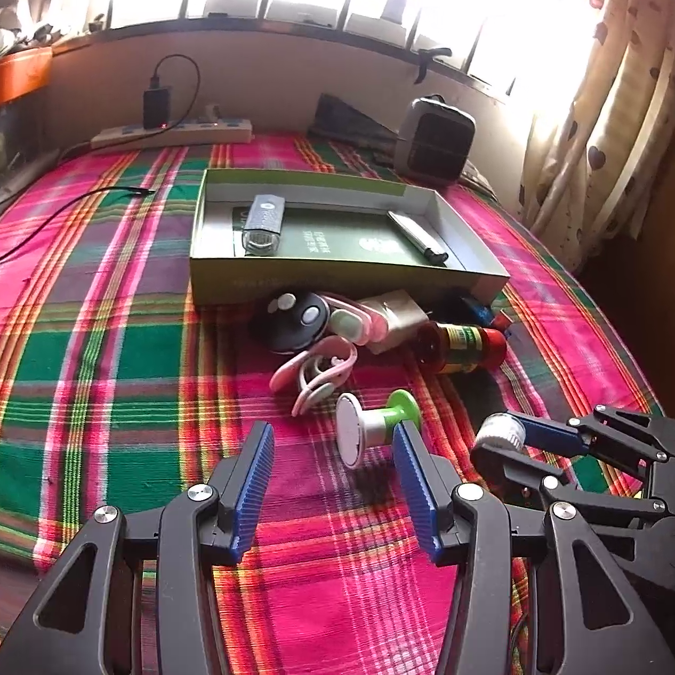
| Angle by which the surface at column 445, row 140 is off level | 85° |
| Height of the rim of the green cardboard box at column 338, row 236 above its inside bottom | 3 cm |
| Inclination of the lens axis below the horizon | 46° |
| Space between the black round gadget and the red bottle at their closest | 6 cm |
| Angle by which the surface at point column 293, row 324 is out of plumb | 60° |
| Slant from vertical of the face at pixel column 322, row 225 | 89° |
